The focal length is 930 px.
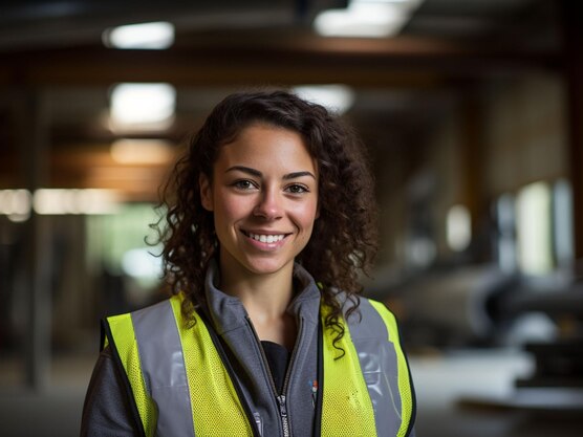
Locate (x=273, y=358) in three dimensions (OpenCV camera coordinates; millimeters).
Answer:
(-35, 270, 1780)

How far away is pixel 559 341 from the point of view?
866 cm

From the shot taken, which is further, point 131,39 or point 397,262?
point 397,262

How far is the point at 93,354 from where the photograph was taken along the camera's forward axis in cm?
1829

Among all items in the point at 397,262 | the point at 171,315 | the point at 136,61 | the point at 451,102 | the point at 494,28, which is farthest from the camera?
the point at 397,262

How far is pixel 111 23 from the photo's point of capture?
6579mm

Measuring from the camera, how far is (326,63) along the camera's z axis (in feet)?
45.5

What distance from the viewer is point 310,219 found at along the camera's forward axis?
5.92ft

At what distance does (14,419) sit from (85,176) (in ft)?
66.3

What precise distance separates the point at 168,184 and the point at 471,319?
43.6ft

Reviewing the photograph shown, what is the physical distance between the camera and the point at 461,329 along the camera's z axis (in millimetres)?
15102

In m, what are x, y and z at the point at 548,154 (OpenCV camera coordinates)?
(4.37, -1.09, 15.75)

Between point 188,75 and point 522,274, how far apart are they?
625 cm

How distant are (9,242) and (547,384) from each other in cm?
1776

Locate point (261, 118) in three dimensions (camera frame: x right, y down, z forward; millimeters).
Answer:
(-58, -192, 1786)

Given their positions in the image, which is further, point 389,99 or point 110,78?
point 389,99

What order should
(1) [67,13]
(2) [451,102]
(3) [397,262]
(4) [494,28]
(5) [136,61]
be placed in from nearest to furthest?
(1) [67,13], (5) [136,61], (4) [494,28], (2) [451,102], (3) [397,262]

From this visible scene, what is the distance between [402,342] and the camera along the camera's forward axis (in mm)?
1927

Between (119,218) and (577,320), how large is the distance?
23285 mm

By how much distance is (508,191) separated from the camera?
17.9m

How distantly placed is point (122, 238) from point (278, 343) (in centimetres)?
2939

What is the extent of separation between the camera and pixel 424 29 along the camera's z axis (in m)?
16.8

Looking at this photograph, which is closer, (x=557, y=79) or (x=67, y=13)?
(x=67, y=13)
